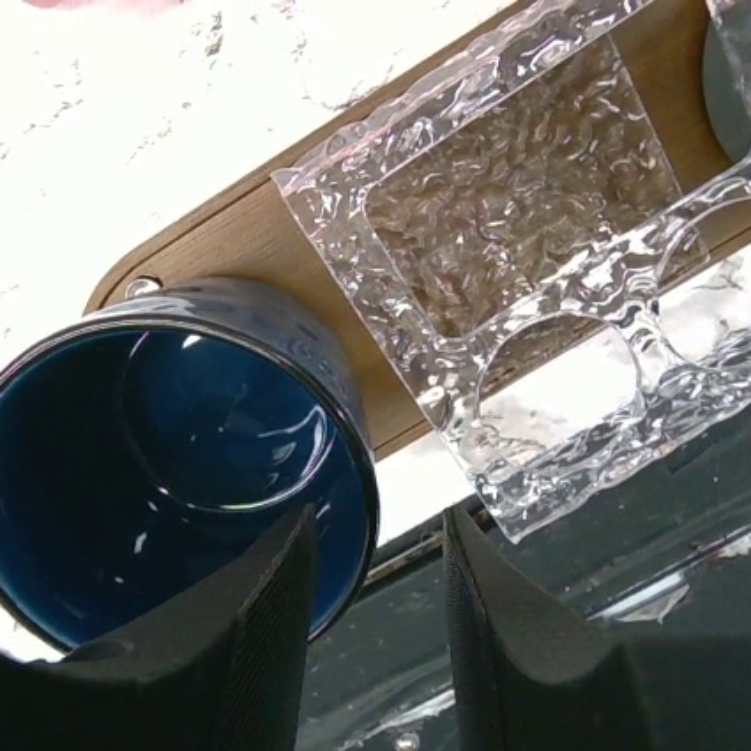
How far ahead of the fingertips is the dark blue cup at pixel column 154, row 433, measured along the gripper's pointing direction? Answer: about 6.2 cm
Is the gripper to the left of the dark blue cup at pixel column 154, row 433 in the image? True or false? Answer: false
